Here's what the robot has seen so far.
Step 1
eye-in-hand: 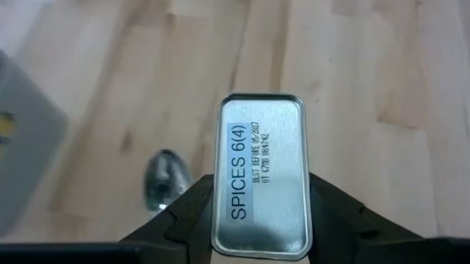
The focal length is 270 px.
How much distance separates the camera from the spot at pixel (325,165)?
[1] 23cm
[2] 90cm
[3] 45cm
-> 1
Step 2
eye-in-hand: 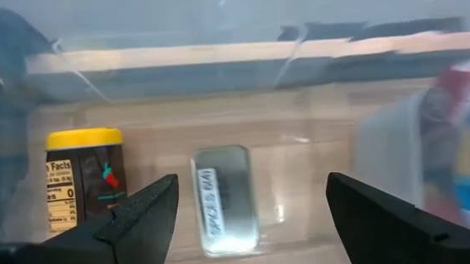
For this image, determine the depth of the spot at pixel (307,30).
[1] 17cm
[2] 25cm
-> 2
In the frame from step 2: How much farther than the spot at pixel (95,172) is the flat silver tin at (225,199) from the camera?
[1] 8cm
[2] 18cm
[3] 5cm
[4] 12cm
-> 3
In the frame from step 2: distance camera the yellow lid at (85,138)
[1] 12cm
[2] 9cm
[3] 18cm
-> 3
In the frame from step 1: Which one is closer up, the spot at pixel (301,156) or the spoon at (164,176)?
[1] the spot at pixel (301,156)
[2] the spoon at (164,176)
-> 1
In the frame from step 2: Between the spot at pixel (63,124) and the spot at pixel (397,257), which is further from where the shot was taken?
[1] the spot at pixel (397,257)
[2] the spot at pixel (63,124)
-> 2
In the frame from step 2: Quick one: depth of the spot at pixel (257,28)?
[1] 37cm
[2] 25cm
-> 2
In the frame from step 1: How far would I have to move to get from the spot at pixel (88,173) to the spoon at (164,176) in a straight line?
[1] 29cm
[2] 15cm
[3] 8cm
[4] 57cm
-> 3
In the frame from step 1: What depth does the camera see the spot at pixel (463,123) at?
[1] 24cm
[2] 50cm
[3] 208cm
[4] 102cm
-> 1
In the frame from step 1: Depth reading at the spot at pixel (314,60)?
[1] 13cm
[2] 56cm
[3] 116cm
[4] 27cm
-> 4
